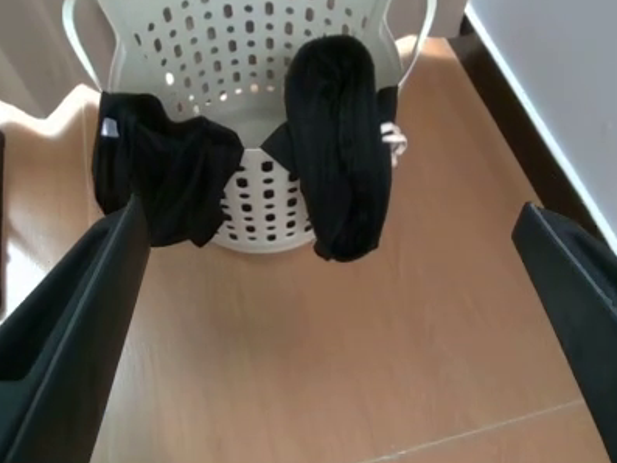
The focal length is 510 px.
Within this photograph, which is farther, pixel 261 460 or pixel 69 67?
pixel 69 67

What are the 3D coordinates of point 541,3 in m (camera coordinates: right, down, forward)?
(0.342, -0.334, 0.748)

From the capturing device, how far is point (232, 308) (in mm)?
759

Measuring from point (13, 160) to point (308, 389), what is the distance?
629 mm

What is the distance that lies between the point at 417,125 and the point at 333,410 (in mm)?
535

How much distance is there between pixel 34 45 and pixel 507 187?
0.867 m

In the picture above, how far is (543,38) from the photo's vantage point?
30.29 inches

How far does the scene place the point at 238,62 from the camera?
88.7 centimetres

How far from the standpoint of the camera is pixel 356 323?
763 mm

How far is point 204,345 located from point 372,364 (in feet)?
0.815

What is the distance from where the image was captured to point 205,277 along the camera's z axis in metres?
0.780

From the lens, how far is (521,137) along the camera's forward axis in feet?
2.914

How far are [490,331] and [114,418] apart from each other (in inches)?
22.25

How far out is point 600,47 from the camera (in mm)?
680

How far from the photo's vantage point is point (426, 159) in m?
0.908

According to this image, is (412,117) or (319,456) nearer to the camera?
(319,456)

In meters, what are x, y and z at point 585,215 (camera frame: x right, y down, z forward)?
(0.441, -0.026, 0.807)

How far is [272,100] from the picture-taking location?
0.938 meters

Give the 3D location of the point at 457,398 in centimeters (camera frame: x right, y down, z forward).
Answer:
(21.6, 24.2, 72.3)

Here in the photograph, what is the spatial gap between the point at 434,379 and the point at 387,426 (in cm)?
9.8
